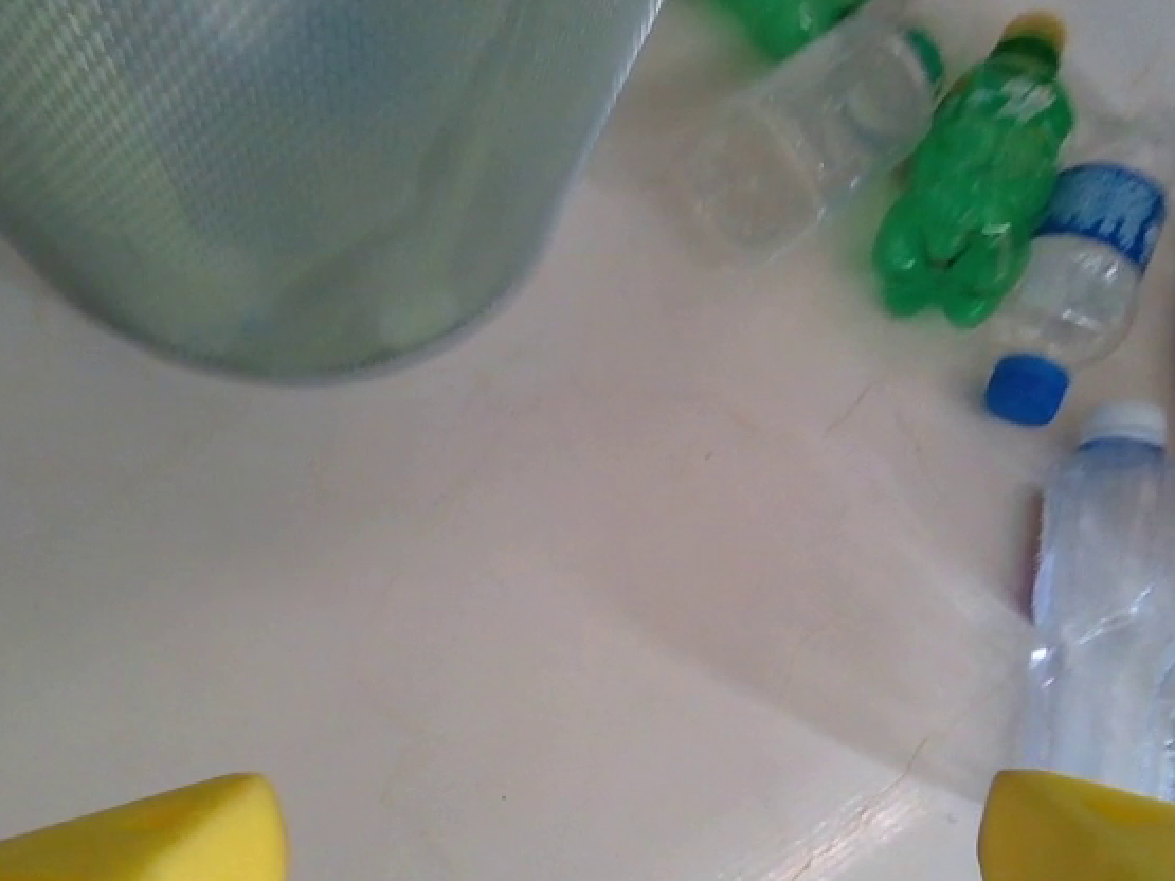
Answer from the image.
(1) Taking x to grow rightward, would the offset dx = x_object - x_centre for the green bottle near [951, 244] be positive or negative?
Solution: Positive
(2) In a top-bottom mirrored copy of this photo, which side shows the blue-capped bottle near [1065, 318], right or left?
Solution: Right
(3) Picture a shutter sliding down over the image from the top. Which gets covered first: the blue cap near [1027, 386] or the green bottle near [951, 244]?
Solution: The green bottle
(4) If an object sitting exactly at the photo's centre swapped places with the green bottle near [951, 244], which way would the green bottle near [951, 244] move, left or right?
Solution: Left
